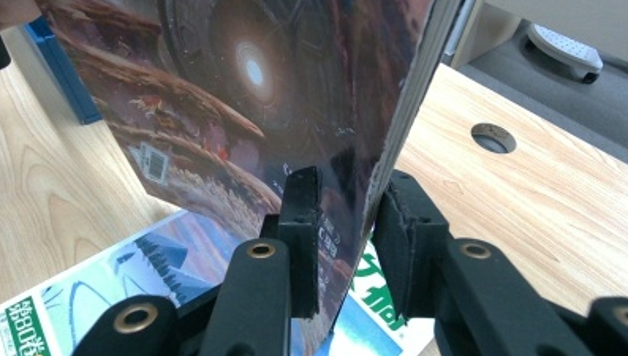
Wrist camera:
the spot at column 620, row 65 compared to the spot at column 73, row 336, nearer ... the spot at column 73, row 336
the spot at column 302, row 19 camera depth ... 3.2 in
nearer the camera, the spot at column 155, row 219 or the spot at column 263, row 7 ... the spot at column 263, row 7
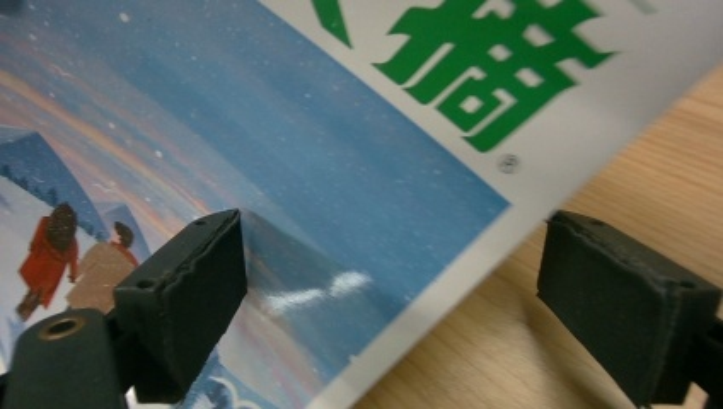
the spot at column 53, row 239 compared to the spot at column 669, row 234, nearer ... the spot at column 669, row 234
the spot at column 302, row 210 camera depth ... 4.4 in
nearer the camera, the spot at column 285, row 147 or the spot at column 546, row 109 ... the spot at column 546, row 109
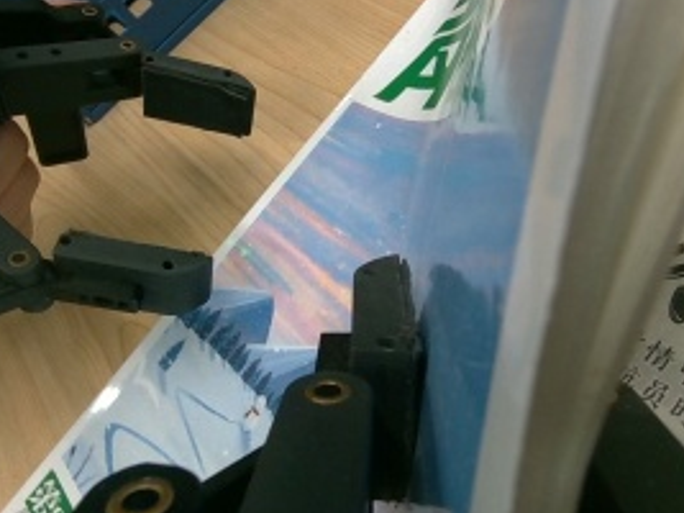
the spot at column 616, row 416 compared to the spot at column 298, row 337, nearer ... the spot at column 616, row 416
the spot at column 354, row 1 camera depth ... 10.5 in
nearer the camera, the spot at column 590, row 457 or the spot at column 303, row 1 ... the spot at column 590, row 457
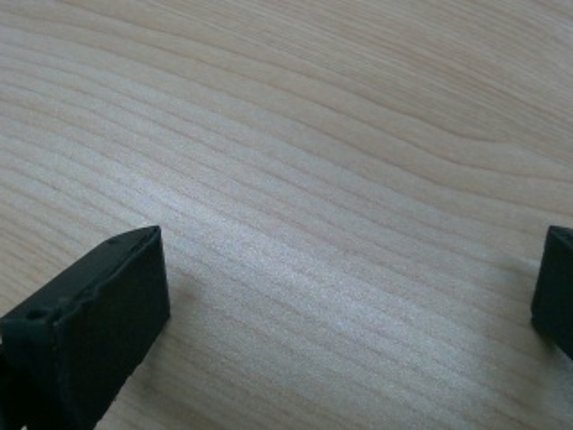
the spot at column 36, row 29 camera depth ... 5.7 in
